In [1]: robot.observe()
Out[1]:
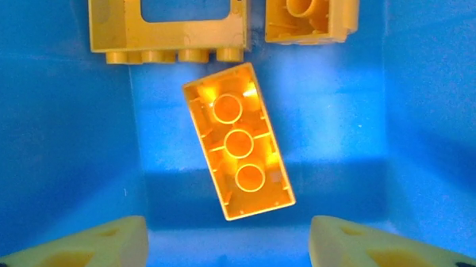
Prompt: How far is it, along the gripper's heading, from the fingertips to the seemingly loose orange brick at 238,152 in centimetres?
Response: Close to 4.9 cm.

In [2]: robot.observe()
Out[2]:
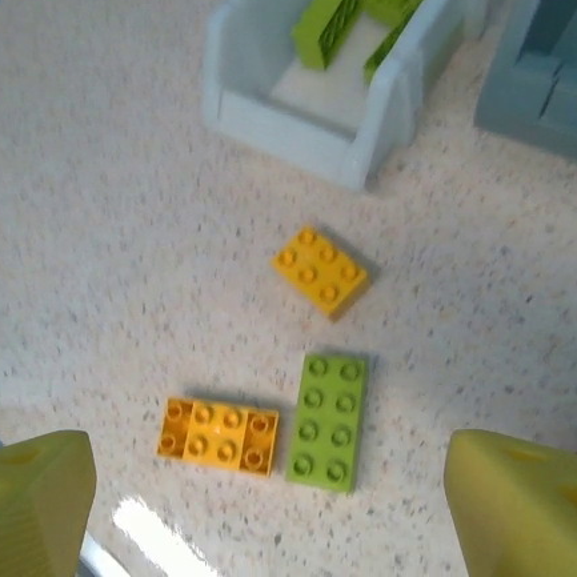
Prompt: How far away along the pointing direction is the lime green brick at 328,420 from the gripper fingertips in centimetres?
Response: Looks like 12.8 cm.

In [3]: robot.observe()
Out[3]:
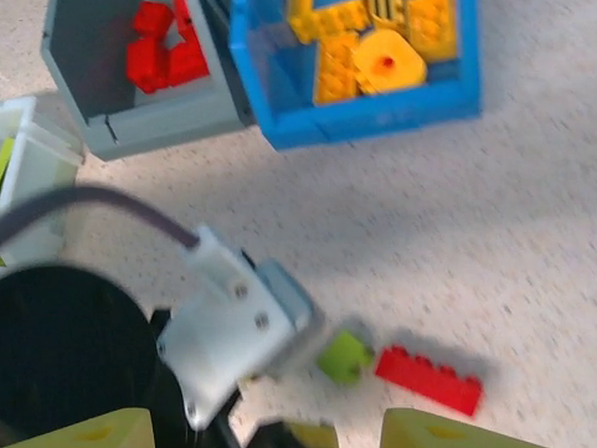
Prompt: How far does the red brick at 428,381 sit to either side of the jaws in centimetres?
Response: My estimate is 10.2 cm to the right.

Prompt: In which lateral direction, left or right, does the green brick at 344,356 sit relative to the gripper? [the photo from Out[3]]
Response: My answer: right.

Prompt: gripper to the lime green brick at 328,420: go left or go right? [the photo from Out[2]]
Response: Right, I think.

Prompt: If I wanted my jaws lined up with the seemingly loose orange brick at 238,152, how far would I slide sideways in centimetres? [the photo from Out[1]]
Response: My estimate is 0.5 cm to the right.

